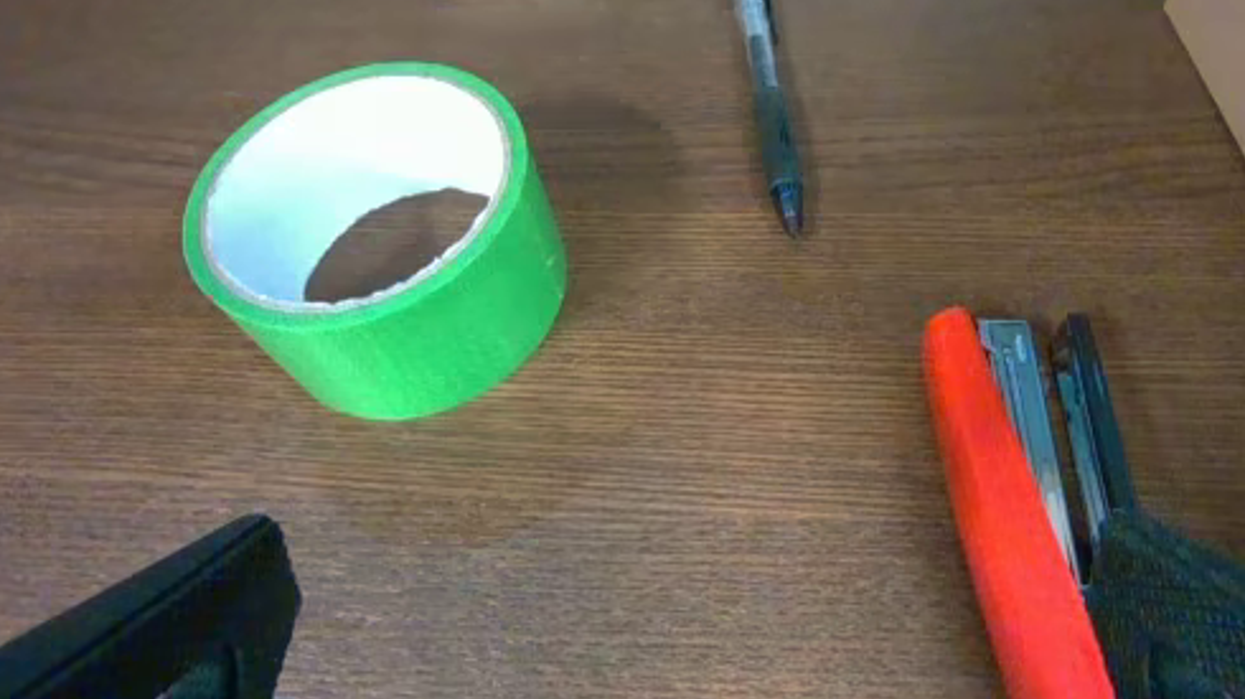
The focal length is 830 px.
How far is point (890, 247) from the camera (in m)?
0.25
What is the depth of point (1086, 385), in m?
0.20
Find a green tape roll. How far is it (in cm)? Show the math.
Location: (392, 133)
Edges: (267, 108), (520, 361)
Apparent size = √((520 - 267)² + (361 - 108)²) = 358 px
Real size ≈ 9.9 cm
Depth = focal length · real size / apparent size = 830 · 9.9 / 358 = 23.0 cm
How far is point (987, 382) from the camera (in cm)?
20.1
